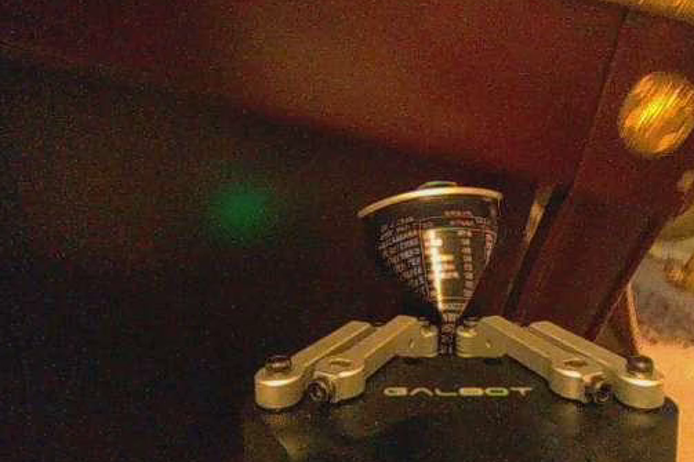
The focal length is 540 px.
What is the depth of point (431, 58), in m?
0.323
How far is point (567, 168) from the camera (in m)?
0.335
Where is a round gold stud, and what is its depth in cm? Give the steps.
Position in the image: (657, 112)
Edge pixels: (639, 154), (678, 75)
Apparent size = sqrt((678 - 639)^2 + (154 - 75)^2) = 88 px
True size: about 5.0 cm
Depth = focal length * true size / apparent size = 540 * 5.0 / 88 = 30.7 cm
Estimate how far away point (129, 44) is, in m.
0.339
